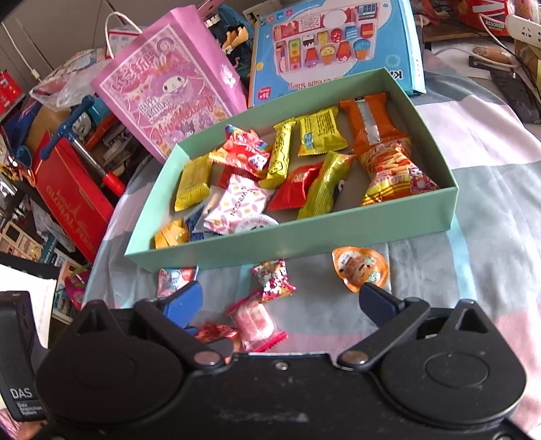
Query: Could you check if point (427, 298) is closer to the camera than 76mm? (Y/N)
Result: N
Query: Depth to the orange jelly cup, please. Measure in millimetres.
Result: 198mm
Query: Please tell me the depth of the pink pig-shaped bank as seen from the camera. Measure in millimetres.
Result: Not in this picture
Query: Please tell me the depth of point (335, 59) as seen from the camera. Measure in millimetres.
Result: 361mm
